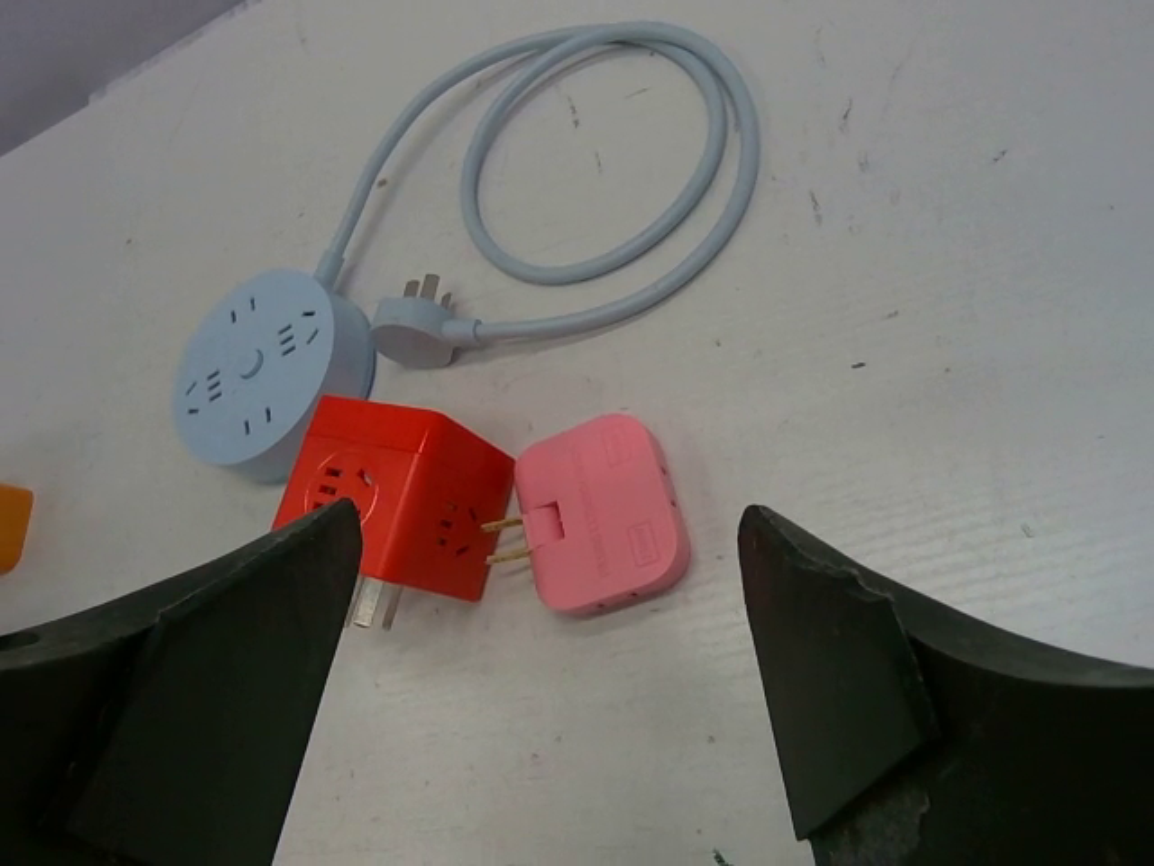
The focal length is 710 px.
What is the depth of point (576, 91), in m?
0.343
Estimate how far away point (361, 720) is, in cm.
27.8
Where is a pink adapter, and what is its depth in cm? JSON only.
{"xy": [606, 540], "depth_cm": 24.3}
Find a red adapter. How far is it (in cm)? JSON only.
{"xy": [422, 479], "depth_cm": 23.4}
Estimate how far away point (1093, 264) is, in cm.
22.5
